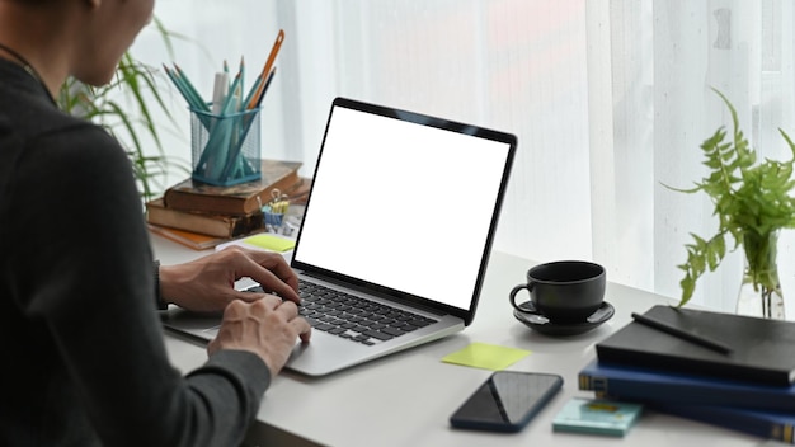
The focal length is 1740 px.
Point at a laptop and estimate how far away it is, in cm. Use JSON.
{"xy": [390, 235], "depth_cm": 207.1}
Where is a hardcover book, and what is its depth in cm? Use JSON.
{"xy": [236, 192], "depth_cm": 244.2}
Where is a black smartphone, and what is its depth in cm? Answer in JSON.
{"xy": [507, 401], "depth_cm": 176.5}
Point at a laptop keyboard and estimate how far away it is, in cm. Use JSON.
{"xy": [354, 315], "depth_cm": 201.3}
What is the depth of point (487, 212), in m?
1.976
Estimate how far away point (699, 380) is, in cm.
170.8
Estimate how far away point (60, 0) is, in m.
1.627
